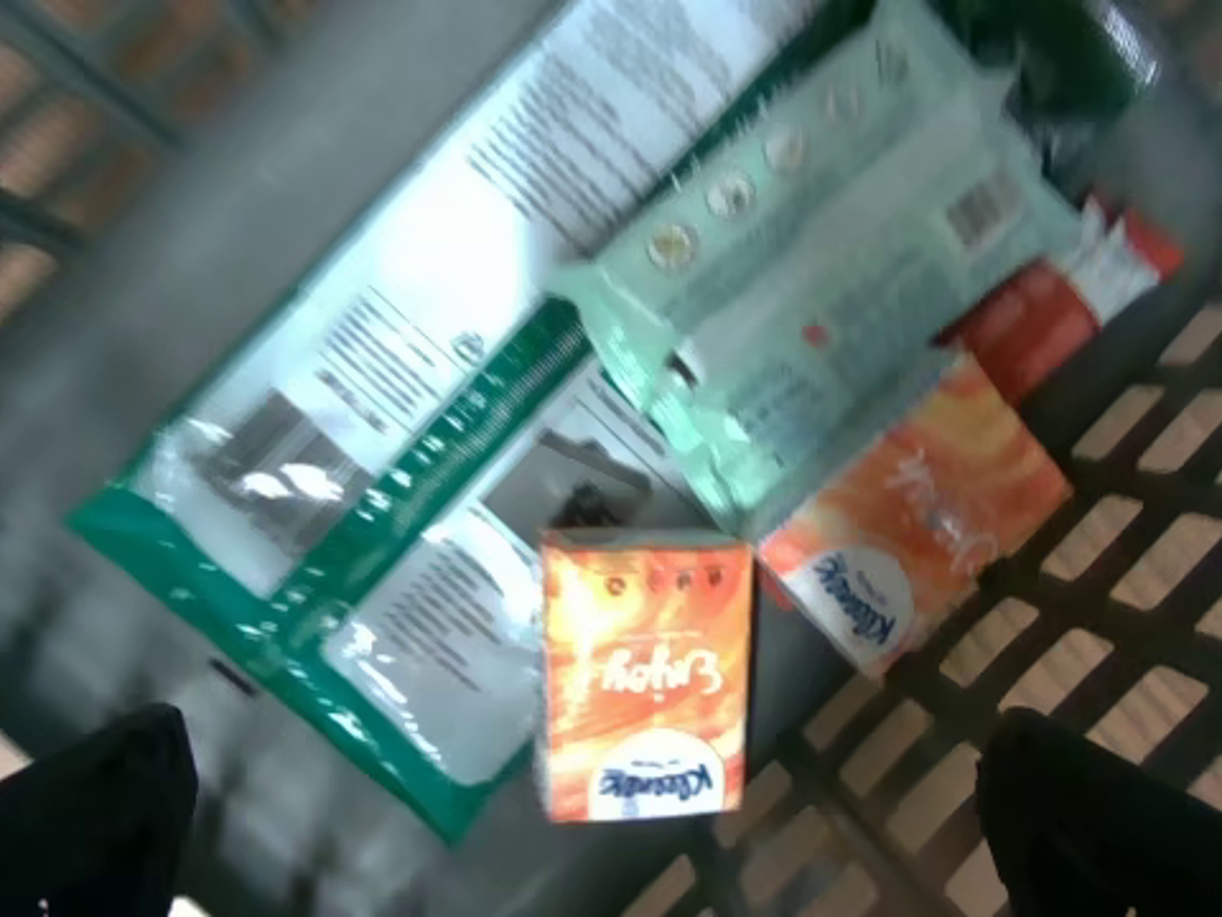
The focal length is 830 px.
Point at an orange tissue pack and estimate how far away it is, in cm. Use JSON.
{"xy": [650, 589], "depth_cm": 20.5}
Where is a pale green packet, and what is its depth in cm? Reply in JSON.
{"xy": [780, 281], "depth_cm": 21.1}
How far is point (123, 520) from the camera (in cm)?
22.2
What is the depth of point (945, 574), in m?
0.214
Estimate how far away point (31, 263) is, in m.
0.207
